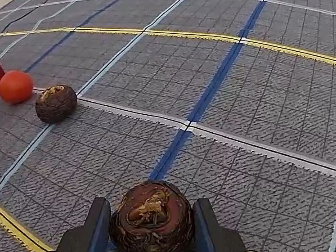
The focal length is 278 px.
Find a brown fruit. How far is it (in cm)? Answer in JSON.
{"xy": [151, 224], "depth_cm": 10.7}
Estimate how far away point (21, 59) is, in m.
0.315
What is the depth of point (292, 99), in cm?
17.2
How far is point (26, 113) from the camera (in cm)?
22.7
